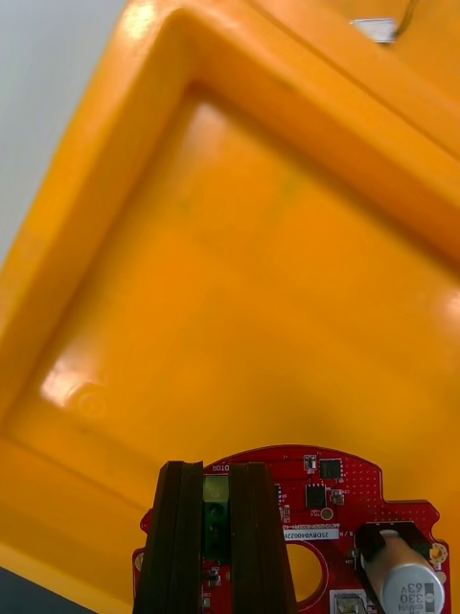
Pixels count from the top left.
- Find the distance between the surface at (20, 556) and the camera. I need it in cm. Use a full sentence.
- The distance between the lens and the surface at (20, 556) is 21.0 centimeters.
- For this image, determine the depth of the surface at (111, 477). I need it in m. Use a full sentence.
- The distance between the lens and the surface at (111, 477) is 0.269 meters.
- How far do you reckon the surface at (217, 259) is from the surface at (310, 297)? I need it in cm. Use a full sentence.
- The 3D distance between the surface at (217, 259) and the surface at (310, 297) comes to 6.3 centimeters.
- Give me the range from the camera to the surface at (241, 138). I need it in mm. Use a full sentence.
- The distance from the camera to the surface at (241, 138) is 214 millimeters.
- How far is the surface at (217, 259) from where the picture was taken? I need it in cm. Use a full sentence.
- The z-distance from the camera to the surface at (217, 259) is 23.0 centimeters.
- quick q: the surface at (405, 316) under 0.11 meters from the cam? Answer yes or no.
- no
